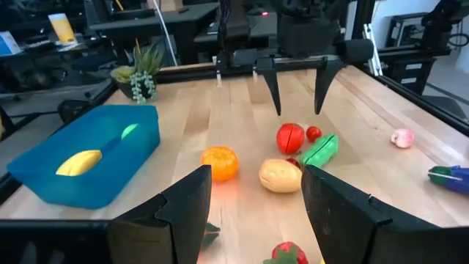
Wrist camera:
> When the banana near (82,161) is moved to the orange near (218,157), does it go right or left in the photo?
Right.
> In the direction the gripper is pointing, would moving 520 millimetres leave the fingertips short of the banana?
No.
